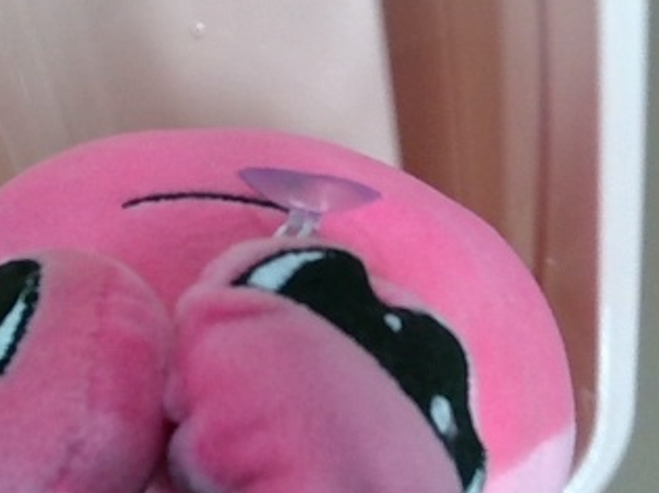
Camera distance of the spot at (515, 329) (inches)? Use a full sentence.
The estimated depth of the spot at (515, 329) from the camera is 7.4 in.
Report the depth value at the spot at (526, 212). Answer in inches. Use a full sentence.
The spot at (526, 212) is at a depth of 11.3 in.
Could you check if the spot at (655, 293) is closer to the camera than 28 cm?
Nope.
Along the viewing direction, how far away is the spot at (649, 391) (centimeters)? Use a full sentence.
Along the camera's viewing axis, the spot at (649, 391) is 43.4 cm out.
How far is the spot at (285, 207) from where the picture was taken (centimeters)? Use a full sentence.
From where the picture was taken, the spot at (285, 207) is about 18.0 cm away.
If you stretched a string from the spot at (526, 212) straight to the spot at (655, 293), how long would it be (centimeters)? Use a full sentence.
Measured point to point, the spot at (526, 212) and the spot at (655, 293) are 15.2 cm apart.
